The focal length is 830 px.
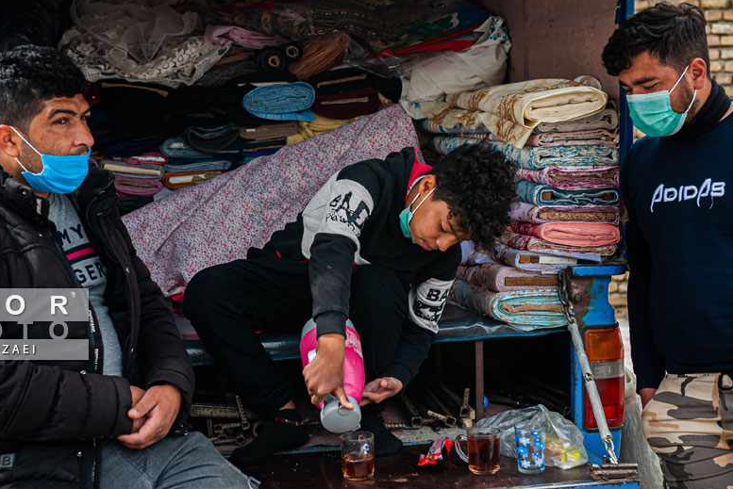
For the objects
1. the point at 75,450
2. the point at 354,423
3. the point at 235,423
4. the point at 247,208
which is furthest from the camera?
the point at 247,208

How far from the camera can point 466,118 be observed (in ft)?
12.6

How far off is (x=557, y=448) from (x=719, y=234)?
957mm

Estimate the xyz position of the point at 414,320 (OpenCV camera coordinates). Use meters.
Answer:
(0.18, 0.28, 3.04)

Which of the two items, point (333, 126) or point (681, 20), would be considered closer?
point (681, 20)

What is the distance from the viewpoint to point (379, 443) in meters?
2.93

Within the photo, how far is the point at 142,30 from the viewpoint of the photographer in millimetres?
3991

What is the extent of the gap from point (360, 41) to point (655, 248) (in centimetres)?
233

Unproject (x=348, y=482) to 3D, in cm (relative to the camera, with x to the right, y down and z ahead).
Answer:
(-6, 76, 264)

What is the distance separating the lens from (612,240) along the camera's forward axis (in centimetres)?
320

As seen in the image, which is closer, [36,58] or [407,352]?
[36,58]

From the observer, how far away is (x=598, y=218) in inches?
127

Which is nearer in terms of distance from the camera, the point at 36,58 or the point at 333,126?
the point at 36,58

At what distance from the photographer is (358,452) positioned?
8.73ft

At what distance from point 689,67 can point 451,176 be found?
82 centimetres

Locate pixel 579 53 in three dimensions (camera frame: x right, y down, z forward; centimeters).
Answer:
(88, -79, 343)

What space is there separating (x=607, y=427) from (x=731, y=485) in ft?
1.78

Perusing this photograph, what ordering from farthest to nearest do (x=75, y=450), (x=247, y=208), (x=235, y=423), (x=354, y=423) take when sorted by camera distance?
(x=247, y=208)
(x=235, y=423)
(x=354, y=423)
(x=75, y=450)

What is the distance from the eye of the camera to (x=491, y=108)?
3.58 meters

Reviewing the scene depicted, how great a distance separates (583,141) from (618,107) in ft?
0.62

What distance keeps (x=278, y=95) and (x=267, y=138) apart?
8.6 inches

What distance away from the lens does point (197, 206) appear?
3.96 metres

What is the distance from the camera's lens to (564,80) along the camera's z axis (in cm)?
337
